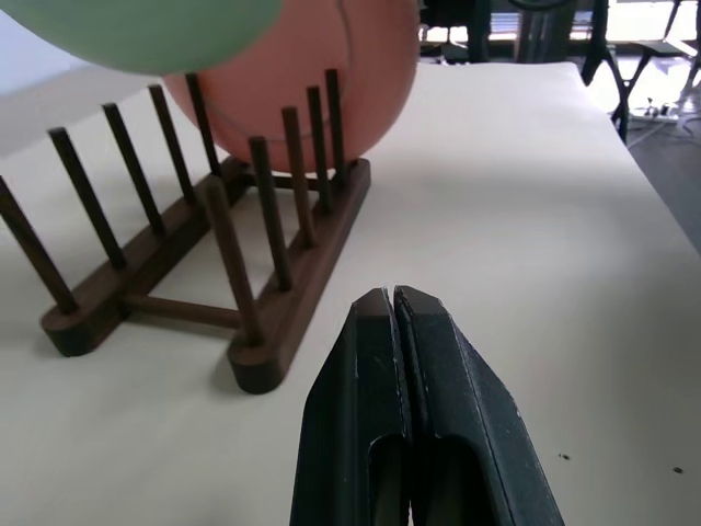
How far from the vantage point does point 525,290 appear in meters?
0.237

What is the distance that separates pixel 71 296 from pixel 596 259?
29.8cm

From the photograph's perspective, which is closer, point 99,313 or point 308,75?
point 99,313

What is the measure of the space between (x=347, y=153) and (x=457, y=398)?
11.13 inches

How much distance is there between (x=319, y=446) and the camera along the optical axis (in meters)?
0.061

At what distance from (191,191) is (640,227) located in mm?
309

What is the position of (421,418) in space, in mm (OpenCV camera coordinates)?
(10, 22, 62)

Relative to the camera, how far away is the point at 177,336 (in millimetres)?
225

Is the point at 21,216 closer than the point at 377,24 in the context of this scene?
Yes

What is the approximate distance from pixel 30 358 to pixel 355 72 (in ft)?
0.810

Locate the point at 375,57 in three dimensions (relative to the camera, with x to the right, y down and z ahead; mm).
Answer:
(16, -131, 272)

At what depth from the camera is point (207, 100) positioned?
0.318m

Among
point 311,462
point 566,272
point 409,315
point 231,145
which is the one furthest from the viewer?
point 231,145

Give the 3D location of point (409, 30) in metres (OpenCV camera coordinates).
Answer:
(0.037, -0.146, 0.266)

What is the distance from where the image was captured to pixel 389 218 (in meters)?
0.309

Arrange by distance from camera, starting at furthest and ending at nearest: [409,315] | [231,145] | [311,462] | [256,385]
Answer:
[231,145] > [256,385] > [409,315] > [311,462]

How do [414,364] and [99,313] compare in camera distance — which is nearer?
[414,364]

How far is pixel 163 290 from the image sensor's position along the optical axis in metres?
0.262

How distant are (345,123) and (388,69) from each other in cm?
4.6

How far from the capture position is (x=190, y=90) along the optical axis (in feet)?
1.016

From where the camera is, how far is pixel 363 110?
0.972 ft

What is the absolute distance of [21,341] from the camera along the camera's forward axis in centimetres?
22.7

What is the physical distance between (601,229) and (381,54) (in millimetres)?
183
